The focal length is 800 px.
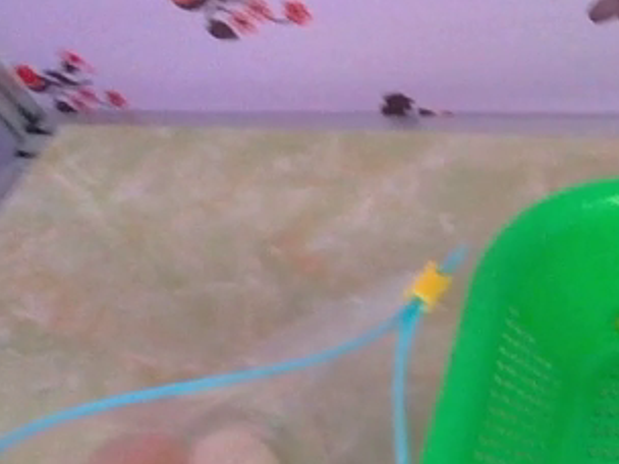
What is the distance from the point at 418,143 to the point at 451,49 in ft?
0.226

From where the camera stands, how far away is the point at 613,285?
0.376 m

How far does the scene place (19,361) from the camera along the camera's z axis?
1.942ft

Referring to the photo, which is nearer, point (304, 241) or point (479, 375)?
point (479, 375)

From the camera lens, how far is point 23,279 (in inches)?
25.63

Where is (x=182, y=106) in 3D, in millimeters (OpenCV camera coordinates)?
(-109, -109, 742)

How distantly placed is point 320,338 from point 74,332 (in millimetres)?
195

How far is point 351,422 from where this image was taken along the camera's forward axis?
0.449 meters

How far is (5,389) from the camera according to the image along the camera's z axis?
579 mm

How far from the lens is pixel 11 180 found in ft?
2.545

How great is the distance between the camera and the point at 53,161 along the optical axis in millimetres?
742

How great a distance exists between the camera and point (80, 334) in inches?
23.05

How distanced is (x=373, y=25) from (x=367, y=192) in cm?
11.9

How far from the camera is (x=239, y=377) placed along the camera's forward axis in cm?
49.3

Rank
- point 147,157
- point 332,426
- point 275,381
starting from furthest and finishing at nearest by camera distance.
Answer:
point 147,157
point 275,381
point 332,426

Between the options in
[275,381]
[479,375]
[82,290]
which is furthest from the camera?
[82,290]

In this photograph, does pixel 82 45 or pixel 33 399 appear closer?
pixel 33 399

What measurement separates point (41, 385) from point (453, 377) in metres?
0.344

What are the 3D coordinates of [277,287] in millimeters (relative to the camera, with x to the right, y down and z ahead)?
(-20, 38, 539)

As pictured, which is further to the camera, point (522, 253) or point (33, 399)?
point (33, 399)

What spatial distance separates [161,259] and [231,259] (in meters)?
0.059

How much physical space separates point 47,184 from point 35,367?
19.8cm

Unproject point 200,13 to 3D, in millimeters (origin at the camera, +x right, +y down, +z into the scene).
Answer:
(-79, -165, 641)
